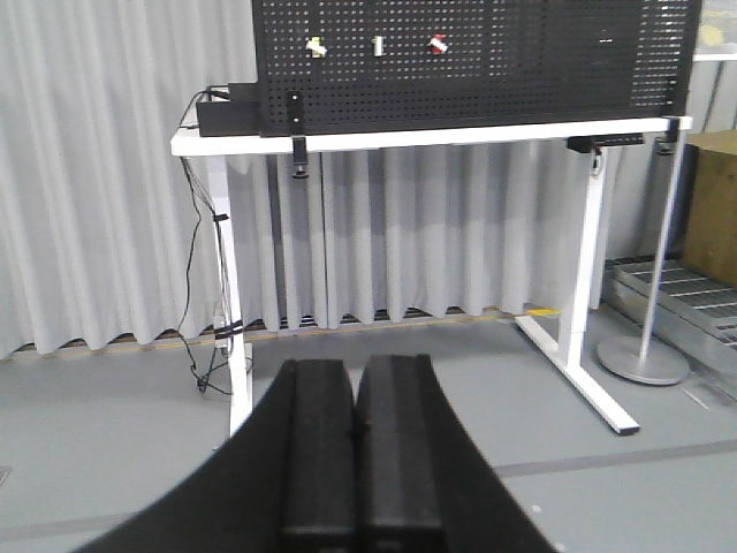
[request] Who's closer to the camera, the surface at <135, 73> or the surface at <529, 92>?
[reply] the surface at <529, 92>
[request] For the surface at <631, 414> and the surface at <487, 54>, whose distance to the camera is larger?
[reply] the surface at <631, 414>
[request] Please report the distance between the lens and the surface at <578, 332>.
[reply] ~1.79 m
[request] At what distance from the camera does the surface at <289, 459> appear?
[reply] ~0.08 m
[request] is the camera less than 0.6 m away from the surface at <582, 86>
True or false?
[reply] false
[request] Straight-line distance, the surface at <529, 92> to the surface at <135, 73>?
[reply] ~1.19 m
